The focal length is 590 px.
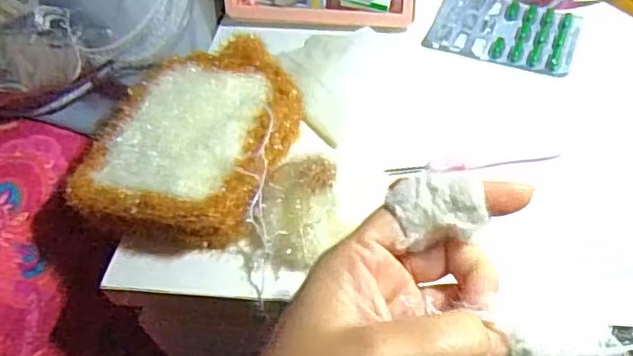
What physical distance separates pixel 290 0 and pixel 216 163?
19.7 centimetres

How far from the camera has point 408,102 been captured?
1.460 ft

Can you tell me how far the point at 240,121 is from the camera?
1.287 feet

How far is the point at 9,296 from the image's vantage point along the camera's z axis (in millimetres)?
414

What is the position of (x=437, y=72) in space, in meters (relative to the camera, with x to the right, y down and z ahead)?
(0.098, -0.085, 0.461)

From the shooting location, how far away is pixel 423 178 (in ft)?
0.806

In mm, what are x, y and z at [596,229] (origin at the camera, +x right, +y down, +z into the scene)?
(177, 33, 353)

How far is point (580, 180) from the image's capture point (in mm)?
378

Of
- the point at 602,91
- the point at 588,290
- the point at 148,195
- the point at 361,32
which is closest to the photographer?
the point at 588,290

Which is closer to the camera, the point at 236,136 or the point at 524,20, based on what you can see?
the point at 236,136

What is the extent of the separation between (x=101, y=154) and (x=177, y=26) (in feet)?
0.371

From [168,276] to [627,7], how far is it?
426 millimetres

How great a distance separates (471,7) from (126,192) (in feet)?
1.041

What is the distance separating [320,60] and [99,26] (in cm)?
15.6

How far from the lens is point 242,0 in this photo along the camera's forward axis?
0.515 meters

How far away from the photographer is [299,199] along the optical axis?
1.158ft

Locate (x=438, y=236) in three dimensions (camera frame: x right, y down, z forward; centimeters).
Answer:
(5.1, 2.4, 24.1)

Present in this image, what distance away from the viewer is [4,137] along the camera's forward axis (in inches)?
18.15

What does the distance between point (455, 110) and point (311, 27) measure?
0.157 metres

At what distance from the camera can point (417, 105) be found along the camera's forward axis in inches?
17.46

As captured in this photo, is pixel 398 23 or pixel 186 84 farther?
pixel 398 23

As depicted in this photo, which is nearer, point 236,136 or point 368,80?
point 236,136

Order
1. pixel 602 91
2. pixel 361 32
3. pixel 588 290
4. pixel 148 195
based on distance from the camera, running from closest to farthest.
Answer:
pixel 588 290 → pixel 148 195 → pixel 602 91 → pixel 361 32
